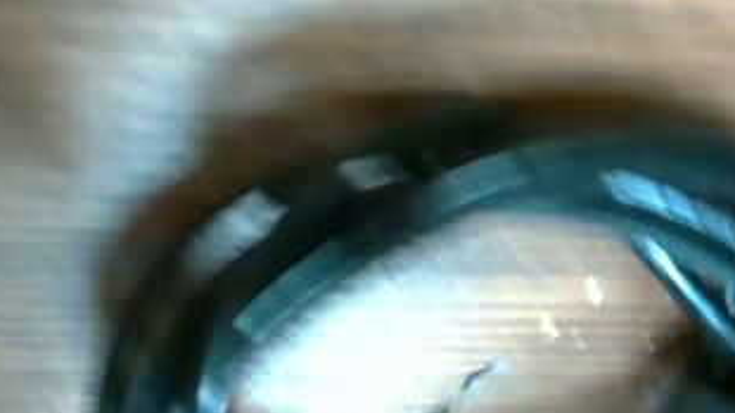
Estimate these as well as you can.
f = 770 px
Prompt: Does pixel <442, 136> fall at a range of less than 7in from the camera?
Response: yes

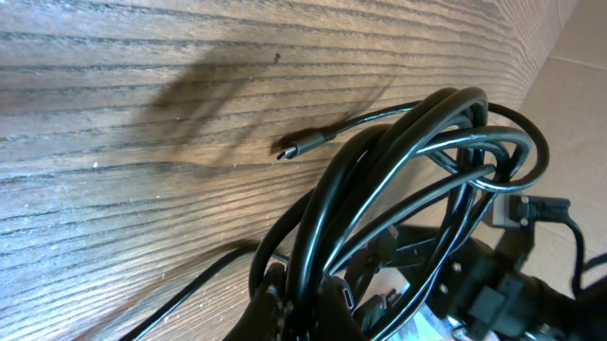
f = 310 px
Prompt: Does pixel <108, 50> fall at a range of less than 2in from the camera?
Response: no

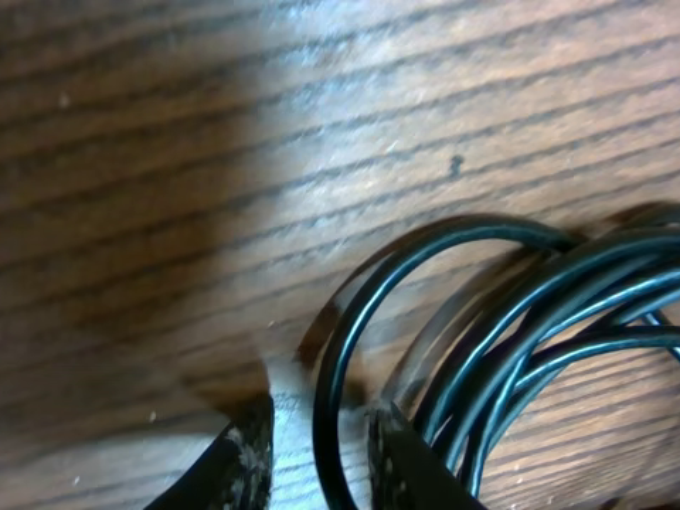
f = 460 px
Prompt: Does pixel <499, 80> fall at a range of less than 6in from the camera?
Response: yes

